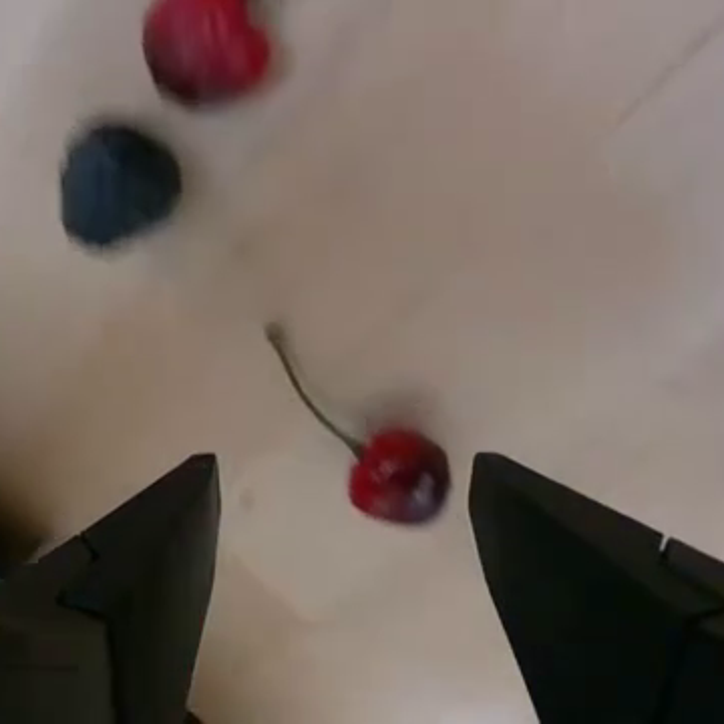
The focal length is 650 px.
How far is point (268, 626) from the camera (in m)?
0.192
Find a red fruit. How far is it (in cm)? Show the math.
Location: (208, 49)
Endpoints: (145, 52), (270, 52)
Size in the image = 270 - 145 = 125 px
Actual size ≈ 2.4 cm
Depth = focal length · actual size / size in the image = 650 · 2.4 / 125 = 12.5 cm
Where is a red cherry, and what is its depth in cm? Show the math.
Location: (399, 479)
Endpoints: (390, 520), (412, 432)
Size in the image = √((412 - 390)² + (520 - 432)²) = 91 px
Actual size ≈ 2.2 cm
Depth = focal length · actual size / size in the image = 650 · 2.2 / 91 = 15.7 cm
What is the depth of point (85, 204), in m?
0.133
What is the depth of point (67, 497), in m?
0.185
